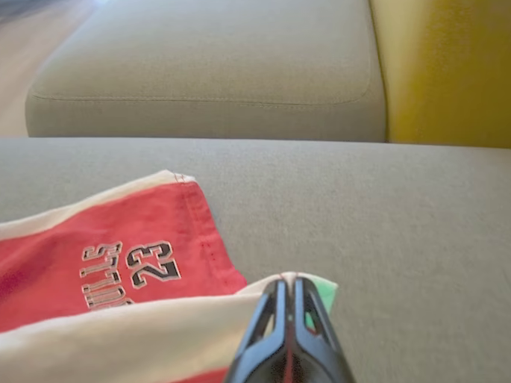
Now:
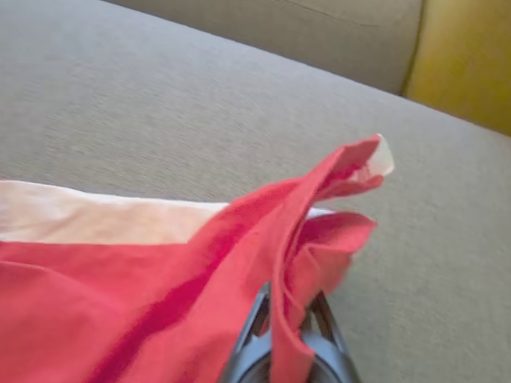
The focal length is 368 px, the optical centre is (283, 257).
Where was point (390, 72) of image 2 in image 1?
[369, 131]
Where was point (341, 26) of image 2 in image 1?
[319, 108]
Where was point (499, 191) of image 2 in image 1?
[478, 188]
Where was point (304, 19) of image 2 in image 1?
[289, 110]
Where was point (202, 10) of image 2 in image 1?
[209, 124]
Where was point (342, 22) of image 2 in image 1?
[319, 104]
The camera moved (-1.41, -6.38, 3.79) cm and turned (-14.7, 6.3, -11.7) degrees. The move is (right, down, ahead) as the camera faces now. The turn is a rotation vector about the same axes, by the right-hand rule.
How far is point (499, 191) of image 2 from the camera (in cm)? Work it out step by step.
Same point in image 1: (478, 188)
Lens distortion: small
With the camera's turn undone = (478, 188) rotated by (14.7, -6.3, 11.7) degrees = (460, 130)
Shift in y = 130 - 191 = -61 px
Pixels from centre = 130 - 257 = -127 px
Depth = (focal length * move down - pixels from centre * move ahead) / shift = (368 * (-6.38) - (-127) * 3.79) / (-61) = (-2347.84 - (-481.33)) / (-61) = -1866.51 / (-61) = 30.6 cm
